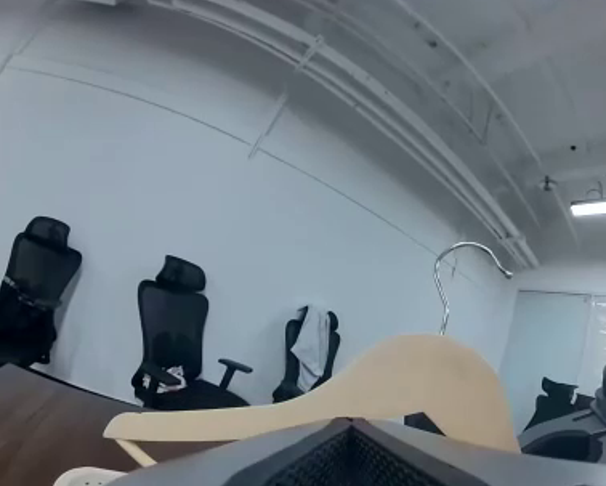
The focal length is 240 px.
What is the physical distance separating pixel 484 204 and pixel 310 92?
208.1 cm

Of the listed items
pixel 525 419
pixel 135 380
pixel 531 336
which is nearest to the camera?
pixel 135 380

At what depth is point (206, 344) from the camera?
1.587 meters

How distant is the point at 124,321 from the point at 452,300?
3131mm

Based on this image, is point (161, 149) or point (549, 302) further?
point (549, 302)

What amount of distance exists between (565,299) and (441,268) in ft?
6.144

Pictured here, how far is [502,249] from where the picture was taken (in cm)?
299.6

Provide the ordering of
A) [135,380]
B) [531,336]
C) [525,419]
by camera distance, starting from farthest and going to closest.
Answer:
[531,336] > [525,419] > [135,380]

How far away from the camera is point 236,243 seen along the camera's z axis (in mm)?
1790

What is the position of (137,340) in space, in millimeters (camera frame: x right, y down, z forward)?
(-1156, 598, 1445)

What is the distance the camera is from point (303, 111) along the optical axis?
7.082 feet

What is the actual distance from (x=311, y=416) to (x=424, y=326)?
2.583 metres

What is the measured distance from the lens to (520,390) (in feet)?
6.256

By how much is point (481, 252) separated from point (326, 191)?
7.801ft

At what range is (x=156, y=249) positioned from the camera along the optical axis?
1603mm

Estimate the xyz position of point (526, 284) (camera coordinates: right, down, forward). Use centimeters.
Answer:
(317.2, 43.7, 255.7)

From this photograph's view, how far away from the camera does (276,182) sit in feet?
6.450

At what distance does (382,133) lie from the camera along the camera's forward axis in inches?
96.03

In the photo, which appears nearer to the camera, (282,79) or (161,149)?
(161,149)

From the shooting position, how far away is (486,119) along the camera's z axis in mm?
2228

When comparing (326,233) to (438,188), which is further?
(438,188)

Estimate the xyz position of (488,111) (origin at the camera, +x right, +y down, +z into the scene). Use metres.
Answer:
(1.940, -1.591, 2.172)

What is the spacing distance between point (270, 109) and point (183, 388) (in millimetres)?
2156
